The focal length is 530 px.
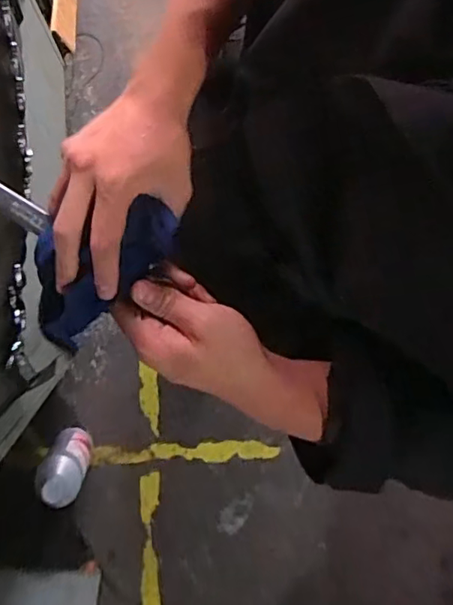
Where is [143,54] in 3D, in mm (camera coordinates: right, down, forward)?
(-235, -705, 1370)

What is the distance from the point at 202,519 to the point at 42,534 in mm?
402

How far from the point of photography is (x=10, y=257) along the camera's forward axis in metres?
0.56

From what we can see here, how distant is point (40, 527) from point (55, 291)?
4.082 ft

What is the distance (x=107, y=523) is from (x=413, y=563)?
75.7 centimetres

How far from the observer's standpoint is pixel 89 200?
343 mm

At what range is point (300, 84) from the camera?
297 mm

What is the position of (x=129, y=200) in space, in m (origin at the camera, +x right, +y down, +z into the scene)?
(-0.067, -0.071, 0.350)

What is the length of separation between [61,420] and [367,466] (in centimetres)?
114.9

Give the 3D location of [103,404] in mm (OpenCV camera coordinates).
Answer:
(-328, 233, 1483)

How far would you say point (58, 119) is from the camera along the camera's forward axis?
96.2 cm

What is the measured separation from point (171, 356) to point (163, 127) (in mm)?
159

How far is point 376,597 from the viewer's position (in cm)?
157.9

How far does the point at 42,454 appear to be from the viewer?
1.41m

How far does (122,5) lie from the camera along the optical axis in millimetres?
1339

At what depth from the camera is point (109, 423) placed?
1.48 m

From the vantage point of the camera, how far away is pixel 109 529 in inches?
59.73
